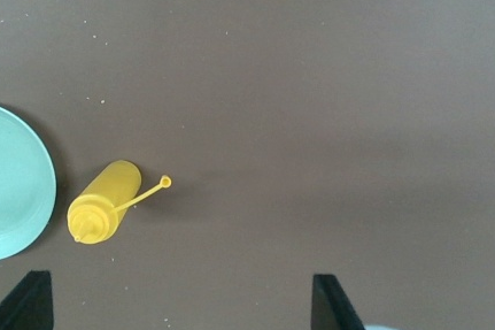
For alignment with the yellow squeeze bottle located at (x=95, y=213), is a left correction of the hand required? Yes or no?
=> Yes.
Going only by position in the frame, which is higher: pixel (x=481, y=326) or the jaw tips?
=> The jaw tips.
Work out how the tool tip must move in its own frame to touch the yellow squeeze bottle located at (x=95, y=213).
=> Left by 96 mm, down by 50 mm and forward by 236 mm.
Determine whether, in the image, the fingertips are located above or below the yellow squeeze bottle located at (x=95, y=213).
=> Below.
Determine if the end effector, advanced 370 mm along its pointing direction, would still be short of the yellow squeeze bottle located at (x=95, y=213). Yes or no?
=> No.
